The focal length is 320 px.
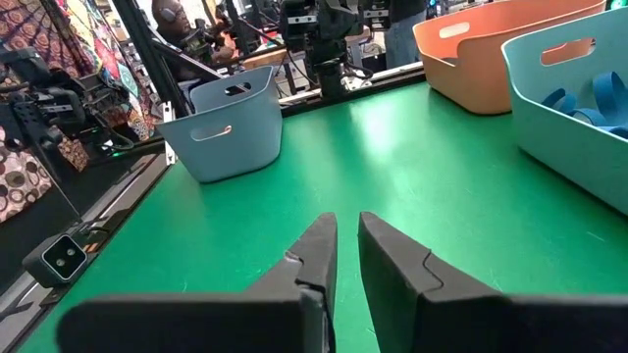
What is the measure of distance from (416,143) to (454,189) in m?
0.116

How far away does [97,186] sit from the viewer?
0.653 m

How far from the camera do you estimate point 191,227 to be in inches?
15.58

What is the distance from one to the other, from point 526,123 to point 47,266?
55.6 centimetres

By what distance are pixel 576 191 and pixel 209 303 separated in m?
0.352

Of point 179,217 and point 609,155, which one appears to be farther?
point 179,217

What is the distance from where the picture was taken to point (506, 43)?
0.345 metres

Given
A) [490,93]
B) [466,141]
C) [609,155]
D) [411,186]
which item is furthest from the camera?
[490,93]

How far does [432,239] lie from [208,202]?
299 millimetres

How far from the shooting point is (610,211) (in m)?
0.259

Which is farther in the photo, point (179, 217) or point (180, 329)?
point (179, 217)

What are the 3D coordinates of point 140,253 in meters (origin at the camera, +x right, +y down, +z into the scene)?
(-0.206, 0.092, 0.377)

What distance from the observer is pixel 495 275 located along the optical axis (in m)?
0.237

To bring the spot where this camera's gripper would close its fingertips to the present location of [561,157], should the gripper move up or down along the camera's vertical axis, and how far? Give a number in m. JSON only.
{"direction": "up", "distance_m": 0.036}

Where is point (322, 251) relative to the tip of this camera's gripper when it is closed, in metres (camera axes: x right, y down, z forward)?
(-0.009, -0.001, -0.034)

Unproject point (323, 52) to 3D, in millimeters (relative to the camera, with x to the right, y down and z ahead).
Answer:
(19, -251, 649)

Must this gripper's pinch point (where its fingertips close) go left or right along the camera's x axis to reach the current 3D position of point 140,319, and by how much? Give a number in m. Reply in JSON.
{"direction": "left", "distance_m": 0.030}

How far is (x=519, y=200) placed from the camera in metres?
0.294

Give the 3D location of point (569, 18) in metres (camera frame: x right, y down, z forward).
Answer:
(0.318, -0.196, 0.393)

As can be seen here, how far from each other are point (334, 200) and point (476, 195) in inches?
5.81

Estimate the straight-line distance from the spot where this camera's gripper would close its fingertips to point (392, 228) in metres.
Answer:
0.024

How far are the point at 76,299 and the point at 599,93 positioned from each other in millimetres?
633

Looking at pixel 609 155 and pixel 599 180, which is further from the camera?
pixel 599 180

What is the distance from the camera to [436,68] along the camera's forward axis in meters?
0.554

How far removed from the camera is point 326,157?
46.3cm

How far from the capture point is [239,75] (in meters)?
0.691

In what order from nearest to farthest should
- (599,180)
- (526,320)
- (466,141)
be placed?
1. (526,320)
2. (599,180)
3. (466,141)
